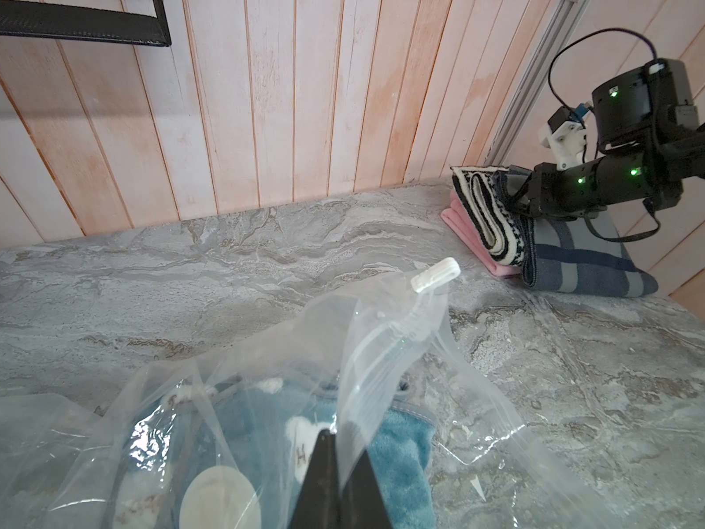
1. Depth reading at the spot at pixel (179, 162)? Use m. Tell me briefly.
0.445 m.
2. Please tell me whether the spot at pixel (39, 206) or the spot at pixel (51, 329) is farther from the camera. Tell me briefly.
Probably the spot at pixel (39, 206).
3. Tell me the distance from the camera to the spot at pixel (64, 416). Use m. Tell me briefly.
0.266 m.
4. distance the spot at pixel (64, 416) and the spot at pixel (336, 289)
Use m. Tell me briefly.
Roughly 0.306 m.
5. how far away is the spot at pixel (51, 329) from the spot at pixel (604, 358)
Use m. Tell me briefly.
roughly 0.705 m
